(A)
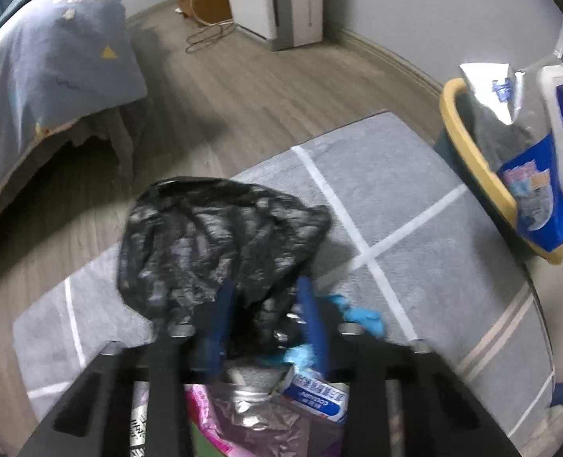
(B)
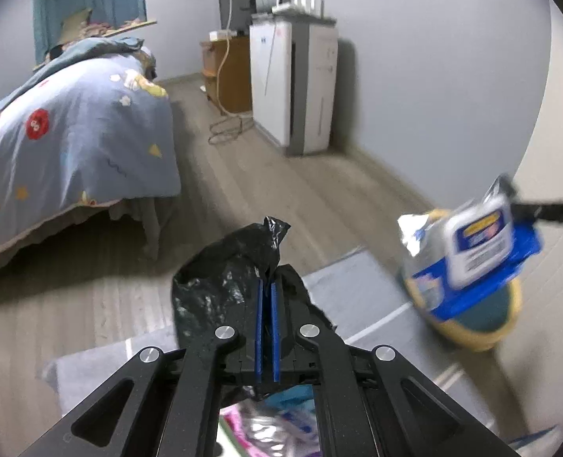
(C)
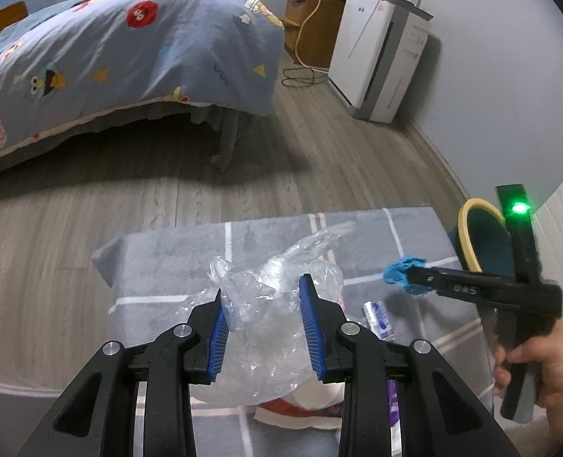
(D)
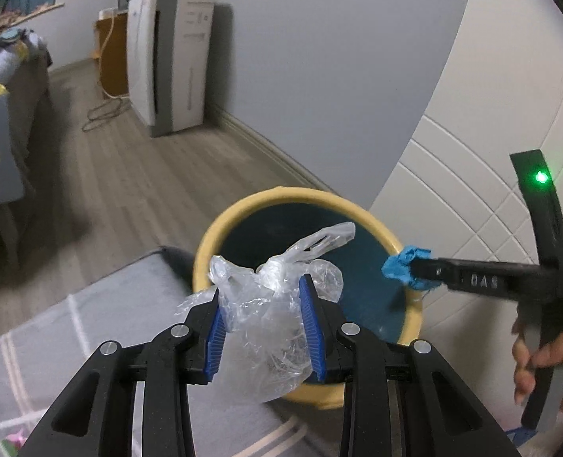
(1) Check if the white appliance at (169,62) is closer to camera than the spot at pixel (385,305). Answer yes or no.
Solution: No
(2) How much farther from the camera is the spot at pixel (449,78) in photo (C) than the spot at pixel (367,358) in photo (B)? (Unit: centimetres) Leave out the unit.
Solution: 58.8
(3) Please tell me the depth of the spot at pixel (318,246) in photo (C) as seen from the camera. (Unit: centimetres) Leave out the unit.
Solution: 15.8
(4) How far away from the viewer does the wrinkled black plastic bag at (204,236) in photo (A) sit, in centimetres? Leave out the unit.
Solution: 12.4
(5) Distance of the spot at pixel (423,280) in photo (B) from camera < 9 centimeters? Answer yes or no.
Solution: No
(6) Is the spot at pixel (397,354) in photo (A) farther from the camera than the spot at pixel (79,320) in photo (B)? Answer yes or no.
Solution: No
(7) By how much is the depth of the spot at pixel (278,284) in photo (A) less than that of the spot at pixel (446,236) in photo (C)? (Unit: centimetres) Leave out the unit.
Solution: 25.2
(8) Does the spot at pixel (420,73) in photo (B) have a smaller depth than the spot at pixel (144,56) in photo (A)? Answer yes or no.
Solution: Yes
